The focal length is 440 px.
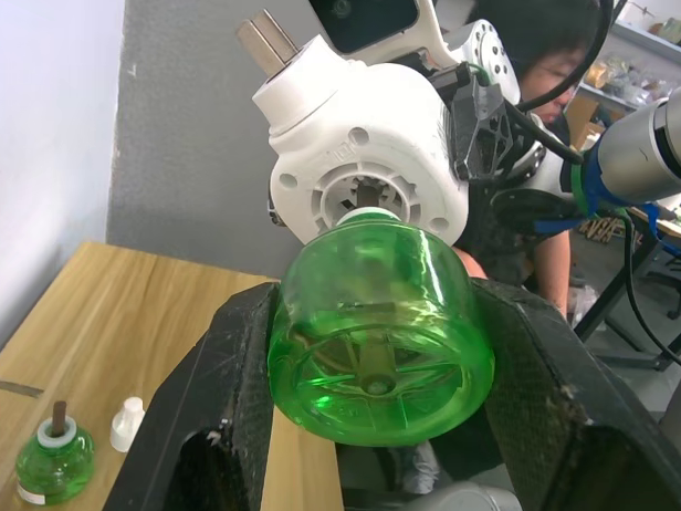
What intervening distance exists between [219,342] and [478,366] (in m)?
0.045

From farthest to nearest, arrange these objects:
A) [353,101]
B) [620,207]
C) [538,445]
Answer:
[620,207]
[353,101]
[538,445]

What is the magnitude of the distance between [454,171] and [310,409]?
0.264 ft

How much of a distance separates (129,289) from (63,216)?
0.123 meters

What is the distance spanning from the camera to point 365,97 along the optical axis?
0.127 metres

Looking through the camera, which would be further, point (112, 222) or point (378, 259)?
point (112, 222)

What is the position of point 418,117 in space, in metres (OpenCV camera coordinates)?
(0.023, -0.041, 0.129)

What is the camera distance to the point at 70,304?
1.361ft

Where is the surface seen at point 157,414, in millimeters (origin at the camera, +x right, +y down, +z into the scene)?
(-26, 22, 60)

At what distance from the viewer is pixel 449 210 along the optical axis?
13.0cm

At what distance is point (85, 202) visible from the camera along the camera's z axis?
0.557m

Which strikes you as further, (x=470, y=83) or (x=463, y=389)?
(x=470, y=83)

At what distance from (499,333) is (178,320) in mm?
417

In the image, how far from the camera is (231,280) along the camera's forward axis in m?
0.531

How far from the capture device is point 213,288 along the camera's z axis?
1.664 feet

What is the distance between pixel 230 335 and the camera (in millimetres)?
71

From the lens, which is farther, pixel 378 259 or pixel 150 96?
pixel 150 96

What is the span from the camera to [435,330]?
0.074 metres

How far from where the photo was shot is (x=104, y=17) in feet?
1.613

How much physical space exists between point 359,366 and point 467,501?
0.363 meters

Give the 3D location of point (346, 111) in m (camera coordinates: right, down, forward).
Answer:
(0.002, -0.041, 0.124)

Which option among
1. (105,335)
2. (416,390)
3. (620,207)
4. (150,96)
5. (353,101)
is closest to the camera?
(416,390)

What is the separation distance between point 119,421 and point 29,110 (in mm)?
270
